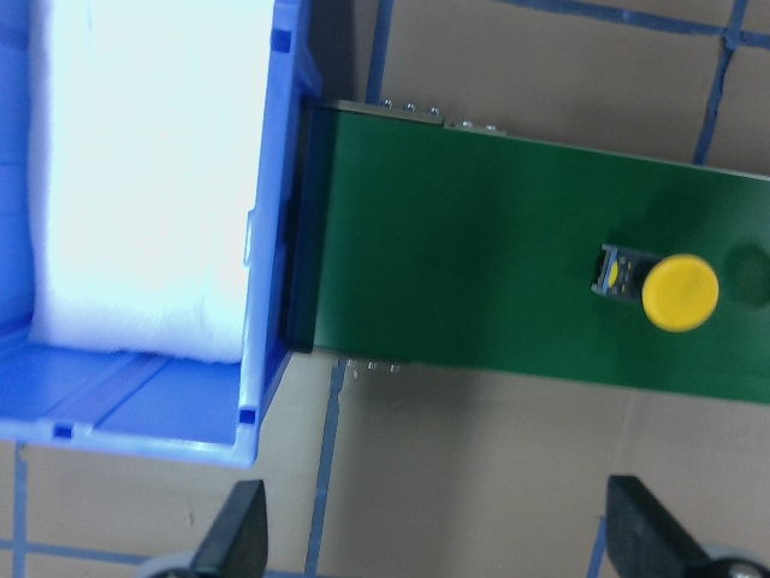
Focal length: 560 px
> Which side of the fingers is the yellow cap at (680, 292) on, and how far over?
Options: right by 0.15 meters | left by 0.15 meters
right by 0.15 meters
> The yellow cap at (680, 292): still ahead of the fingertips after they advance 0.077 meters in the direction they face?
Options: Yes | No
Yes
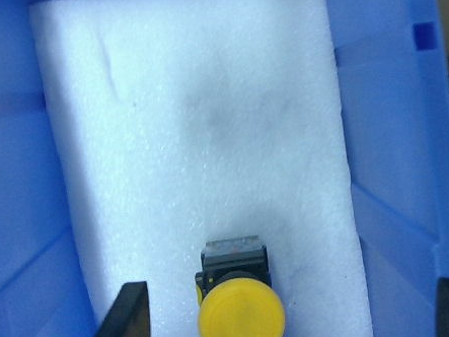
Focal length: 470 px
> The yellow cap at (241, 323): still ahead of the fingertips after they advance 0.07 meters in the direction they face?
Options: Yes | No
No
